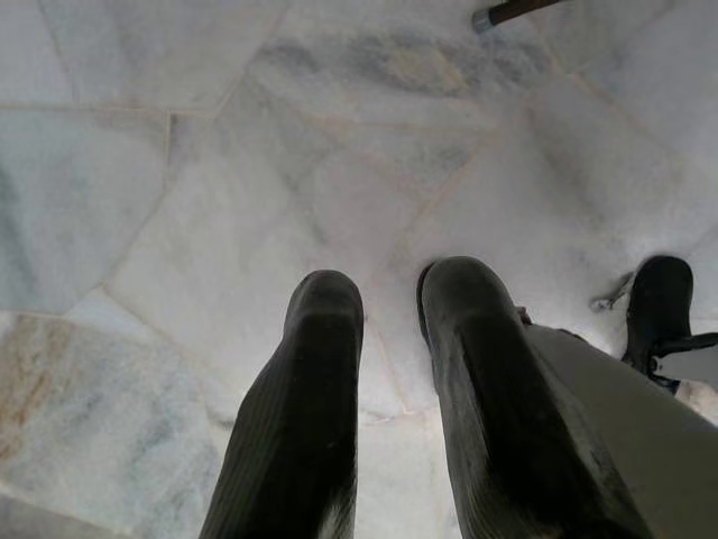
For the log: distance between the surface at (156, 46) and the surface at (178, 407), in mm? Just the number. 537
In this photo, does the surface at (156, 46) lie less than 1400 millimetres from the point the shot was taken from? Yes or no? yes
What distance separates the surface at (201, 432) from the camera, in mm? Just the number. 702
